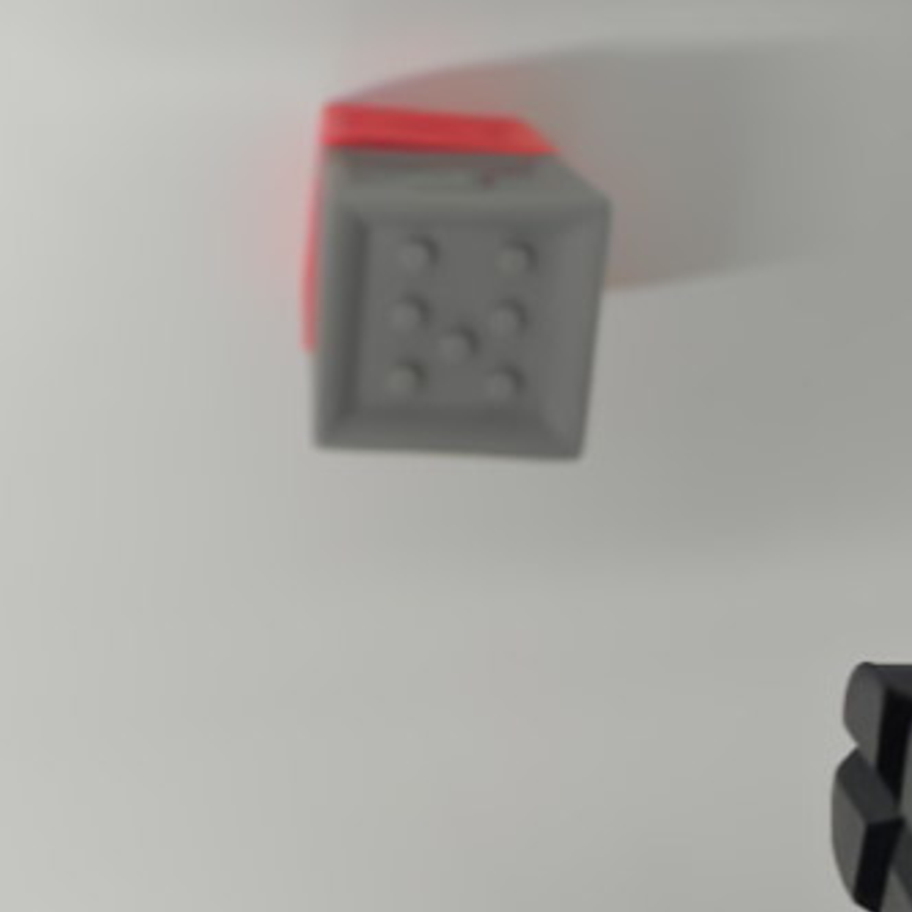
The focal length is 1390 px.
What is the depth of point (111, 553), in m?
0.399
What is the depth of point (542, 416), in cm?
28.2
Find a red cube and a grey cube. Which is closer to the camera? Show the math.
Red cube: at (421, 133), depth ≈ 34.0 cm
Grey cube: at (454, 314), depth ≈ 27.7 cm
Depths: 27.7 < 34.0
Answer: grey cube
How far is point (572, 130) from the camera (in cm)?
37.1
